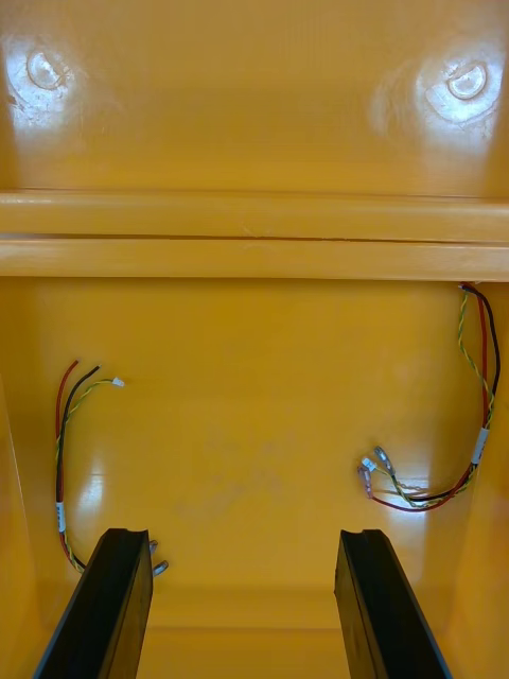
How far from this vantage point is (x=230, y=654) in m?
0.294

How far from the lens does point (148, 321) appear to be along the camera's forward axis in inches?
9.46

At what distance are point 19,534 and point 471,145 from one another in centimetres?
35.7

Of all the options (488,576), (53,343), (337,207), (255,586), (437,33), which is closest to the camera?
(337,207)

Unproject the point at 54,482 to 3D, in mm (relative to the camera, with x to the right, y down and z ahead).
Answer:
(-124, 93, 270)

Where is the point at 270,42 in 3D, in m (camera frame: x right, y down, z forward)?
(0.012, -0.143, 0.200)

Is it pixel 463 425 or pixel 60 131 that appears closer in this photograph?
pixel 60 131

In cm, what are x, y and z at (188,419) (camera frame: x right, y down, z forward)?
(-3.5, 4.9, 25.8)

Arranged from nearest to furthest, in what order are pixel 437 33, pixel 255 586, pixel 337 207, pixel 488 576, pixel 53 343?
pixel 337 207 < pixel 437 33 < pixel 53 343 < pixel 488 576 < pixel 255 586

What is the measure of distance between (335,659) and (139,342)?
0.264m

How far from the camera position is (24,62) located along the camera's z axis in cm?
20.1

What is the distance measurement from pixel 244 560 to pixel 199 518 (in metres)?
0.047

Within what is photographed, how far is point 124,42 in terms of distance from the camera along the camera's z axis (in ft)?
0.653

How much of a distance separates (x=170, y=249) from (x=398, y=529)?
0.797 feet

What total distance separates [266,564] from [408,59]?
314mm

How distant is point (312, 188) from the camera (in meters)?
0.219

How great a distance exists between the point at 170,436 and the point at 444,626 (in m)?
0.251

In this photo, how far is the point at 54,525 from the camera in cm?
28.0

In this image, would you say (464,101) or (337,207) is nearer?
(337,207)

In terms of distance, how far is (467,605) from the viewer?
0.939 feet

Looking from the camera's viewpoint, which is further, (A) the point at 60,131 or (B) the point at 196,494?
(B) the point at 196,494

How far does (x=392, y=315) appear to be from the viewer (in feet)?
0.788

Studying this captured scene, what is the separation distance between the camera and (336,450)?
0.265 m
